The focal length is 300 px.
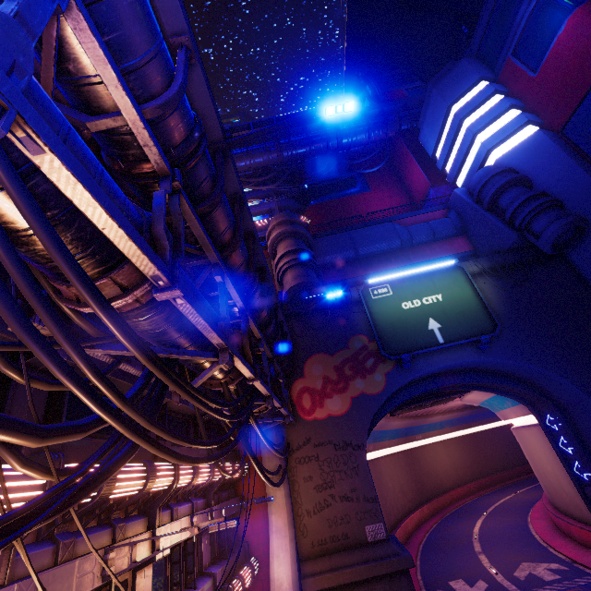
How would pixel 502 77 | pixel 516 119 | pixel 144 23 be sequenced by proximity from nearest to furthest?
pixel 144 23
pixel 516 119
pixel 502 77

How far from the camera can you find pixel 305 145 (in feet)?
127

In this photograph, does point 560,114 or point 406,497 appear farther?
point 406,497

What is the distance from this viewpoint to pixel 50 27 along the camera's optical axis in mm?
3359

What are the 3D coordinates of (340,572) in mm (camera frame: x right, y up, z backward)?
(2082, -12897, -13734)

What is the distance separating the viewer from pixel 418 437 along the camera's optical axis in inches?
1756

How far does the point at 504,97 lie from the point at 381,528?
3445 centimetres

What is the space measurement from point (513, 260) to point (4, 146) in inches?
1027

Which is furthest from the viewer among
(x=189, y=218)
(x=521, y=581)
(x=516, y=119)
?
(x=516, y=119)

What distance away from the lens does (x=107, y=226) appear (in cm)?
288

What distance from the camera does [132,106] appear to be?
3953 millimetres

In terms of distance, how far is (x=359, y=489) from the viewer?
51.8ft

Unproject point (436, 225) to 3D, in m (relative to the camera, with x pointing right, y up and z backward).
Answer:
(12.21, 6.05, -25.62)

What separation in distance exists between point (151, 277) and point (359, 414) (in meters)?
16.7

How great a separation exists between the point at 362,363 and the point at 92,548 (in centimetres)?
1700

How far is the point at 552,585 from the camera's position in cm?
1689

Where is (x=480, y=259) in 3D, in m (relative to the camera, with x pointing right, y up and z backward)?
(13.32, 2.56, -21.27)

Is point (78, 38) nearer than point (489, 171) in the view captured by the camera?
Yes

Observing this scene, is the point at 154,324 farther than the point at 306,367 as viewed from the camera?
No

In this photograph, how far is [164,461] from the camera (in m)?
9.99

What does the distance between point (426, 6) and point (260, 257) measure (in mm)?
67219

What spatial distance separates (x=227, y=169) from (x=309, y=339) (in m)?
14.4

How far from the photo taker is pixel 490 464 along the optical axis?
49.0m
